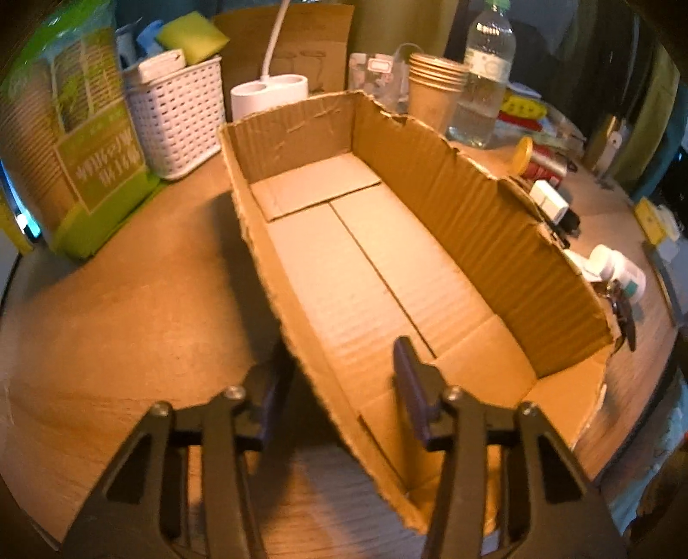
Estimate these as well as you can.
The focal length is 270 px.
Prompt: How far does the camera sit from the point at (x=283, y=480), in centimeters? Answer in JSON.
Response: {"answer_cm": 9.8}

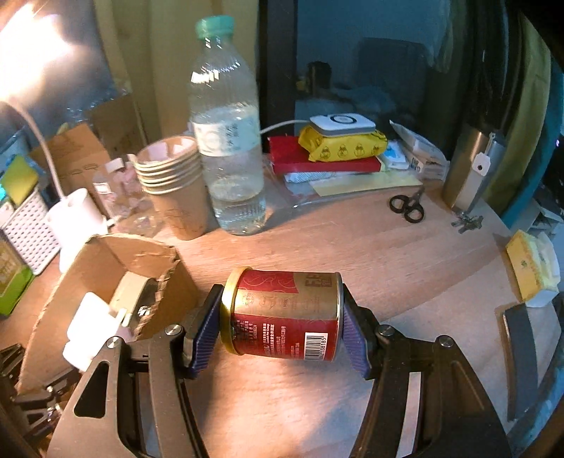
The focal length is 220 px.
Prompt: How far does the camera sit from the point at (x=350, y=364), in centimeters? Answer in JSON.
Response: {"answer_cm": 15.3}

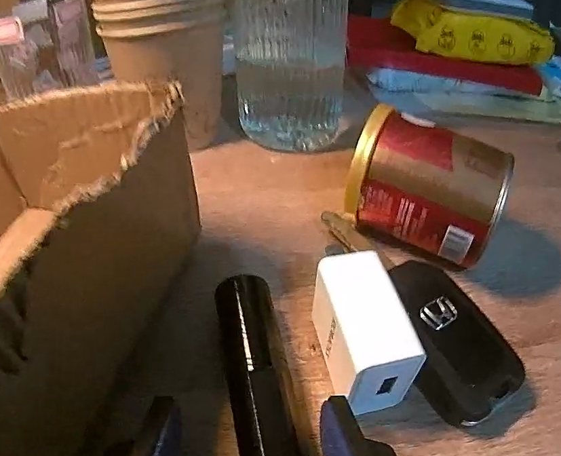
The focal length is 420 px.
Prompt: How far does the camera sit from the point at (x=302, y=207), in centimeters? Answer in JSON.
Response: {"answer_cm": 20.5}

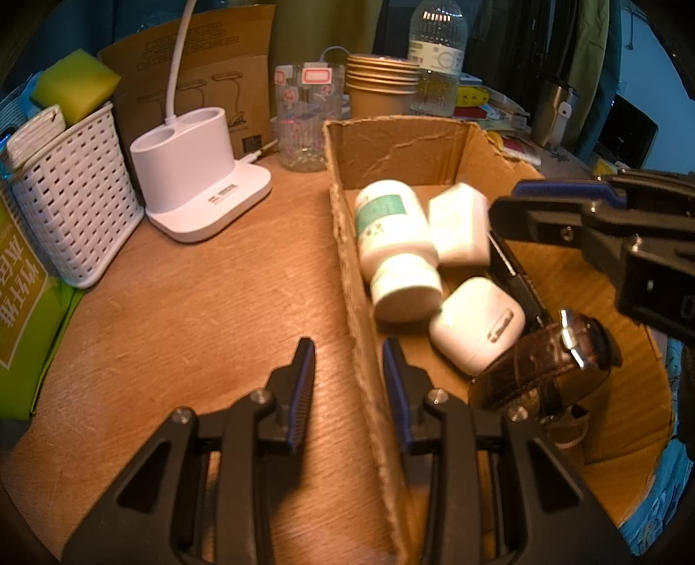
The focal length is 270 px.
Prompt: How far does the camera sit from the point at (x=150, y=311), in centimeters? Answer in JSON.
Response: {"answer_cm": 13.4}

